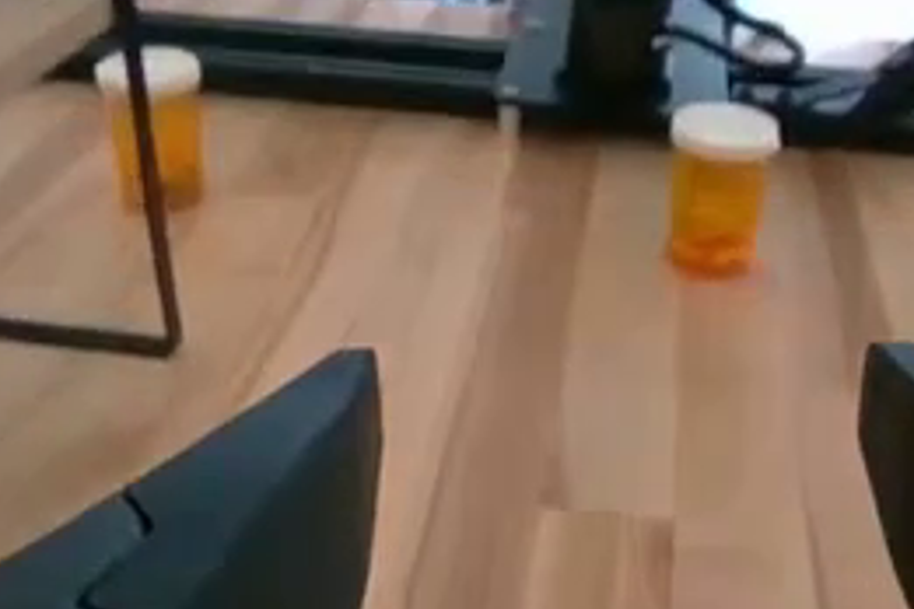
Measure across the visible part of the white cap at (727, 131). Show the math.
True size ≈ 4.5 cm
Opposite edges: (674, 131), (779, 131)
Apparent size = 779 − 674 = 105 px
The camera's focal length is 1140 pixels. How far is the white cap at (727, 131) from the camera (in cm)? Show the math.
Depth = focal length × true size / apparent size = 1140 × 4.5 / 105 = 48.9 cm
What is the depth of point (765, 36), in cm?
66.6
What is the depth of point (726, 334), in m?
0.464
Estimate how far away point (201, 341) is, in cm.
44.6
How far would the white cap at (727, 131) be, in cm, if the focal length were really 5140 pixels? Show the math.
Depth = focal length × true size / apparent size = 5140 × 4.5 / 105 = 220.3 cm
